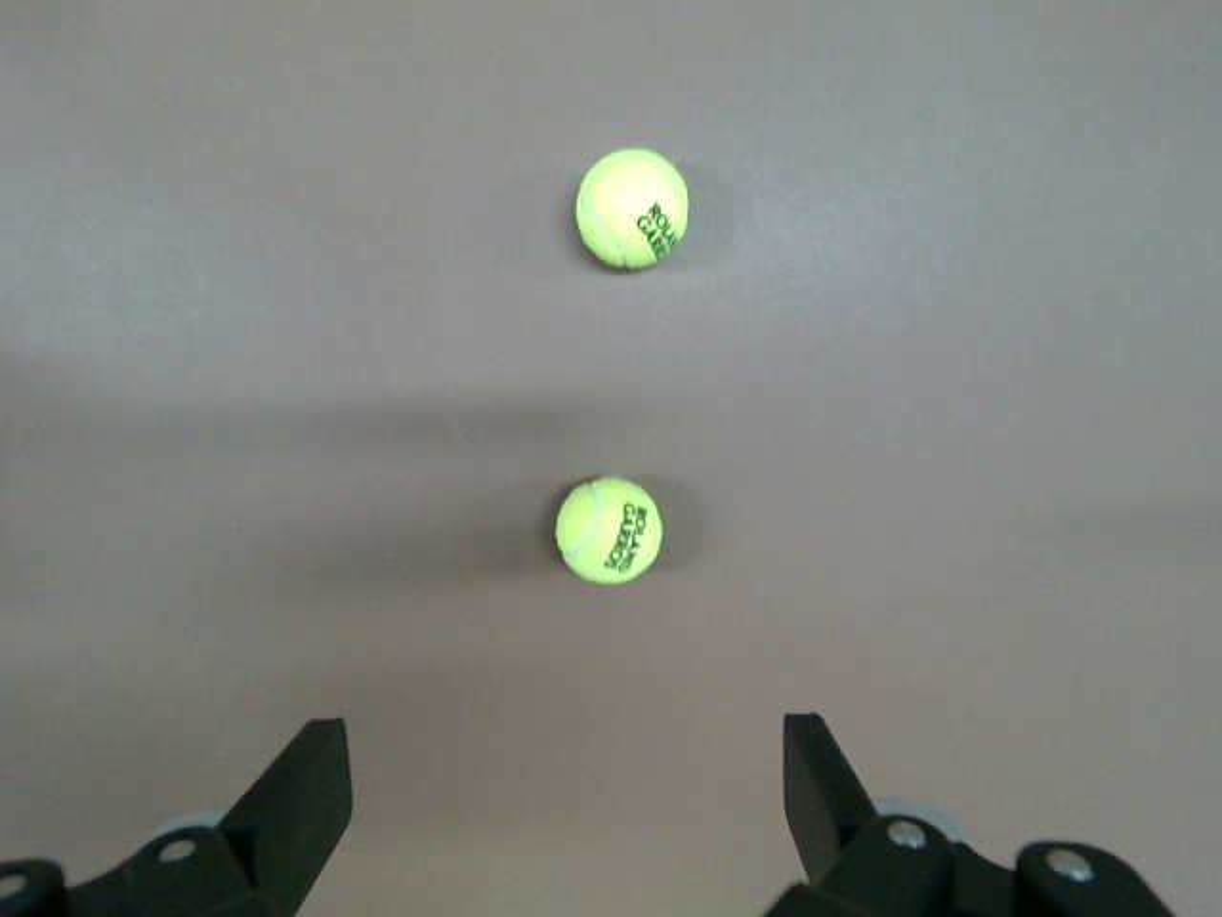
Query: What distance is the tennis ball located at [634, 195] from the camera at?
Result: 0.423 m.
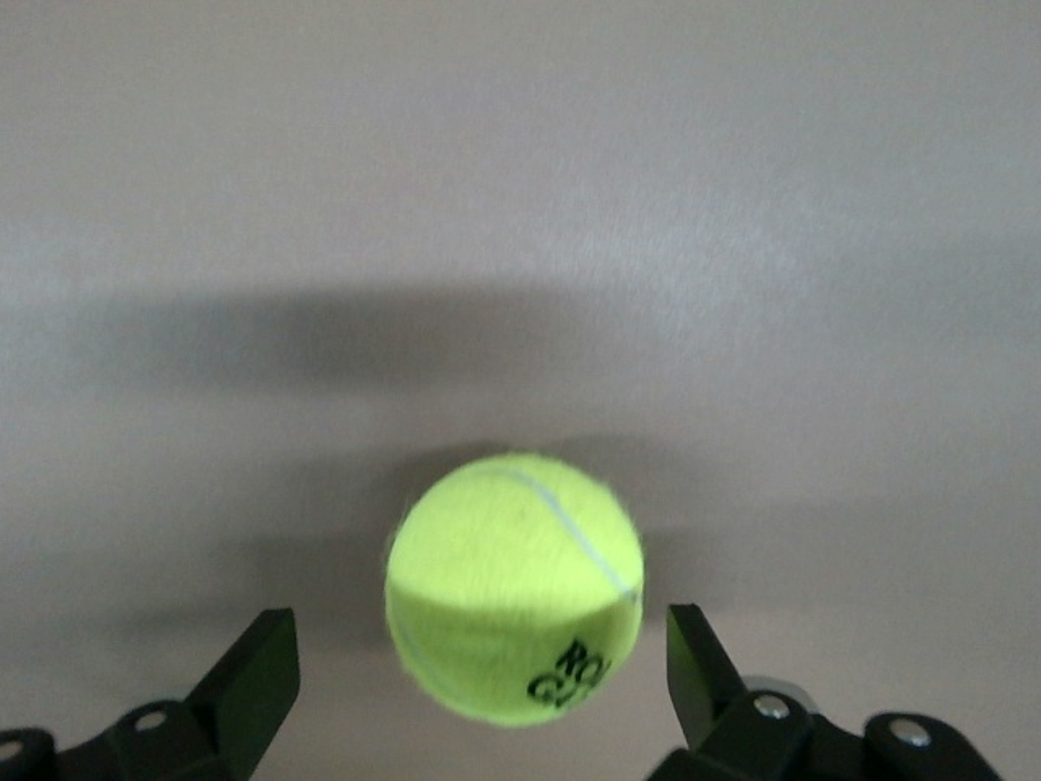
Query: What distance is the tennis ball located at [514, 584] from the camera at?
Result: 0.148 m.
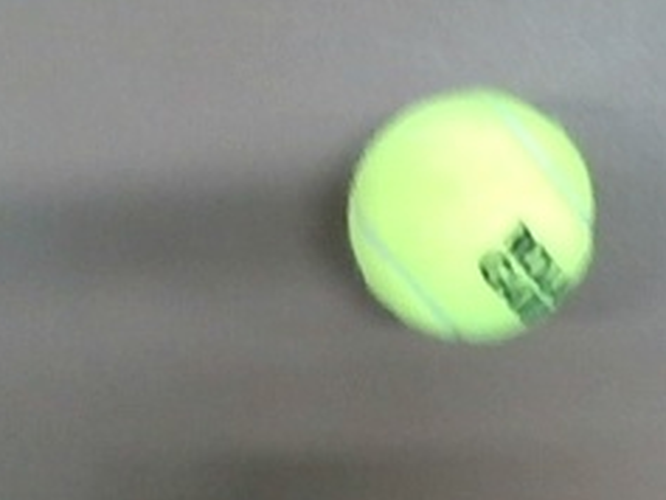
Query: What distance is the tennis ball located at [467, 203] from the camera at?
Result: 0.283 m.
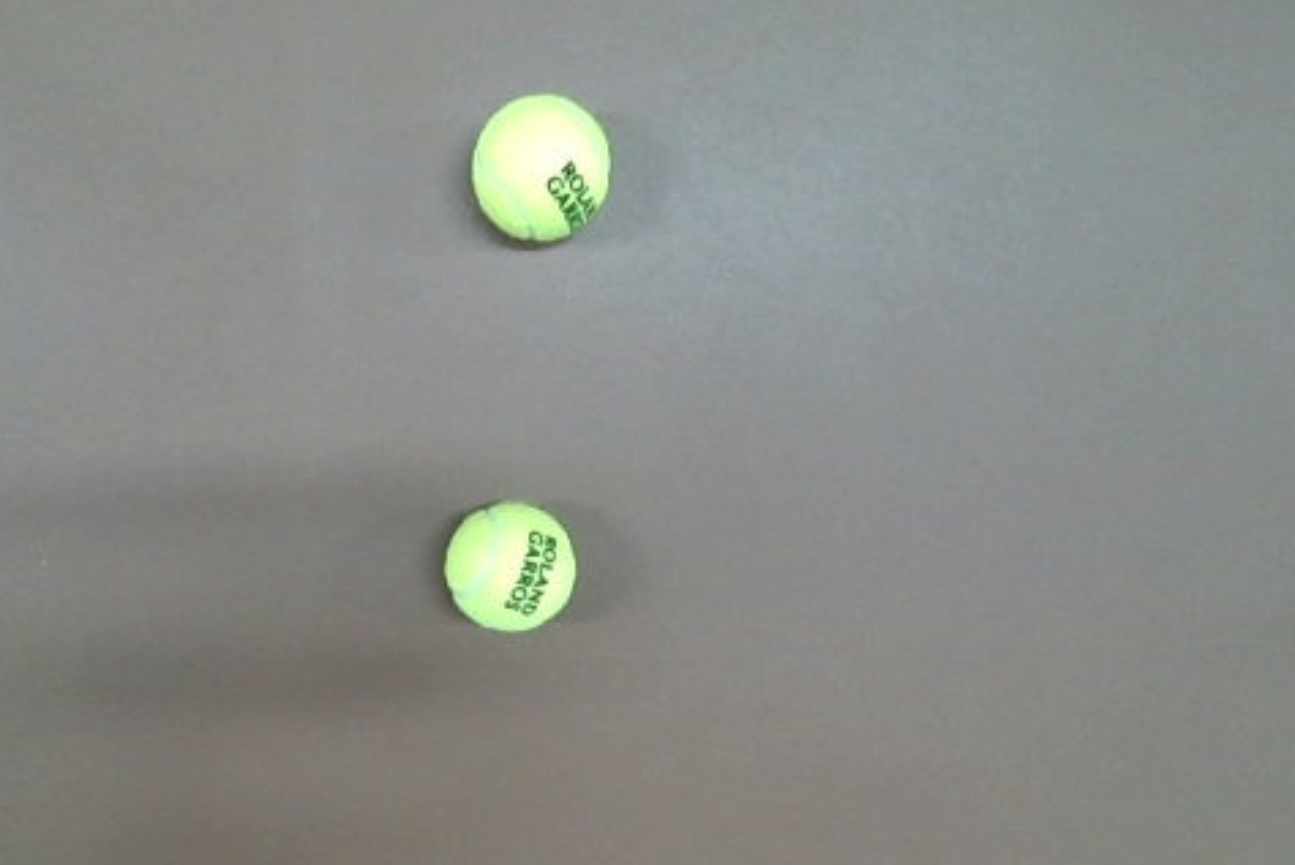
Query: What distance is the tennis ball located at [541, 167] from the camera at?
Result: 0.498 m.
